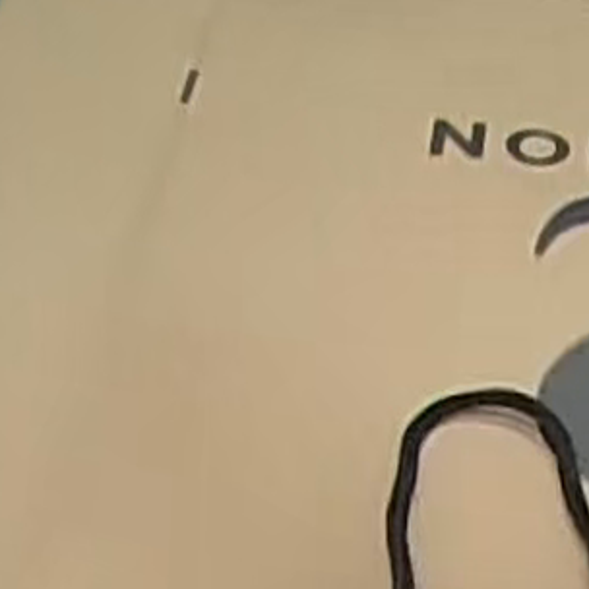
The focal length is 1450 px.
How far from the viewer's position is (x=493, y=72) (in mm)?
485

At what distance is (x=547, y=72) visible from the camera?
480mm

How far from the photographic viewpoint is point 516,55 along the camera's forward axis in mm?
481

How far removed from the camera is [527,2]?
18.72 inches

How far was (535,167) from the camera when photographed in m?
0.416

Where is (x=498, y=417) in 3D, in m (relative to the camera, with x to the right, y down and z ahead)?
(0.049, 0.030, 0.352)

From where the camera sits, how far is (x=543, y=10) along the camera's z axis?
18.69 inches

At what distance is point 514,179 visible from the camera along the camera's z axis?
0.416 metres

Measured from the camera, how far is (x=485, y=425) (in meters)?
0.350

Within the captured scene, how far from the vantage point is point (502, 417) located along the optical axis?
352 mm
